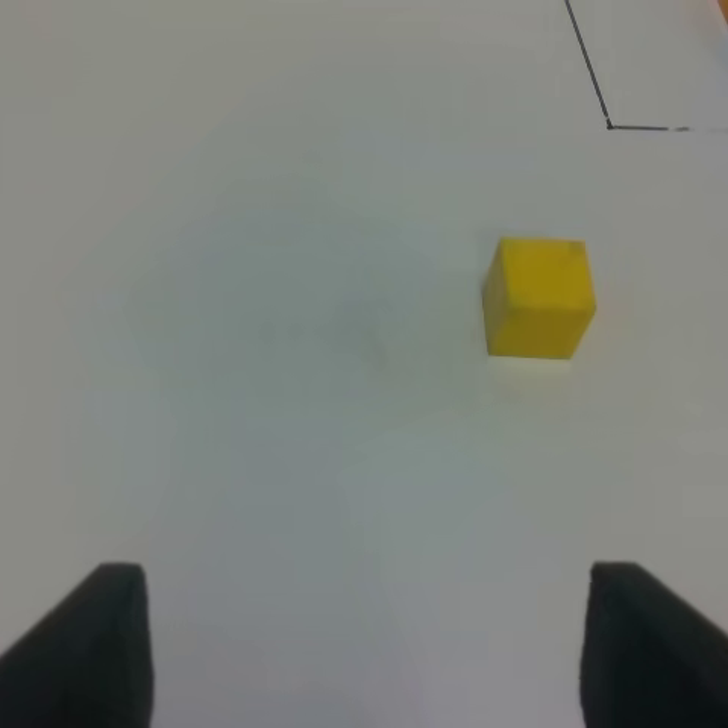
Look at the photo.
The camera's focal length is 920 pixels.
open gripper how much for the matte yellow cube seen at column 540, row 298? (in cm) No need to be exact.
5 centimeters.
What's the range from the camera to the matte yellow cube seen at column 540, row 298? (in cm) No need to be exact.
39 centimeters.
